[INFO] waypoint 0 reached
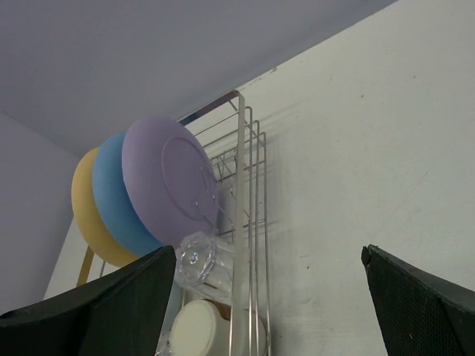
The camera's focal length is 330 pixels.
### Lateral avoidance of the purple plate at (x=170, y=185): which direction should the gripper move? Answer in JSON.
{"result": "right"}

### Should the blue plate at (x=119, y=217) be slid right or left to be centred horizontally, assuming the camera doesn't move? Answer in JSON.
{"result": "right"}

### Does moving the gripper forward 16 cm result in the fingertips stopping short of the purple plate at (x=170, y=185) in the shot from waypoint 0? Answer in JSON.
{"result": true}

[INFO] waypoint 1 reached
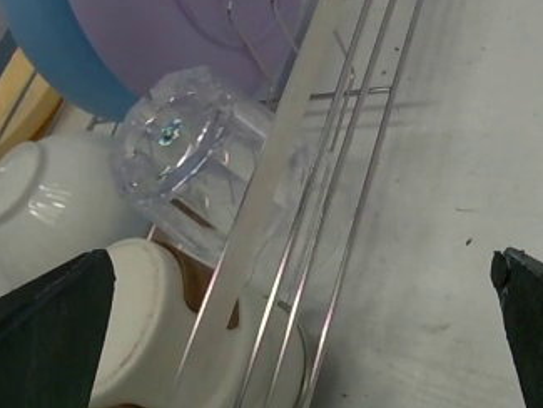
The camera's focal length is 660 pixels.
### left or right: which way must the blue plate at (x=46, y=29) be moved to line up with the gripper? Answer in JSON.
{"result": "right"}

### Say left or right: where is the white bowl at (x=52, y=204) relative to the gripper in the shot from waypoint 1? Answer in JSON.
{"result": "left"}

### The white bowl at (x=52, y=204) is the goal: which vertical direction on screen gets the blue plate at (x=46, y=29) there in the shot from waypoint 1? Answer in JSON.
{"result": "down"}

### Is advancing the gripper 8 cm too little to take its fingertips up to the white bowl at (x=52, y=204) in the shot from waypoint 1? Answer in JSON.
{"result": true}

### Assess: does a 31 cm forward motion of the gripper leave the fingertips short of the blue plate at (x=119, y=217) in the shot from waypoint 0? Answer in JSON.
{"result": false}

